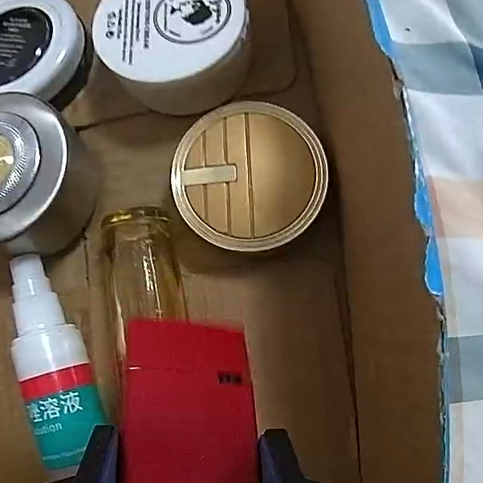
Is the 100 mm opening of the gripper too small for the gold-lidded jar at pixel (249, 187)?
No.
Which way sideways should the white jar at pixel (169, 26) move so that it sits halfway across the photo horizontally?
Right.
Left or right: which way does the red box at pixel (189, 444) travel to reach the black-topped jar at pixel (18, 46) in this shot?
Left.
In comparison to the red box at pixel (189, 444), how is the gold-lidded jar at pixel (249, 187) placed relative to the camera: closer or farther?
Farther.
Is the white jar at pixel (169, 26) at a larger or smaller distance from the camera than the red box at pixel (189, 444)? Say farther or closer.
Farther.
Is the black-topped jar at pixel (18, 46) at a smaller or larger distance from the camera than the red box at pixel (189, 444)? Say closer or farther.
Farther.
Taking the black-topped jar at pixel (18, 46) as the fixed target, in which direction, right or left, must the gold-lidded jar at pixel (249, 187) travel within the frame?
Left.
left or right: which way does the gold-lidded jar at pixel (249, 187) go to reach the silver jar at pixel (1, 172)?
Left.
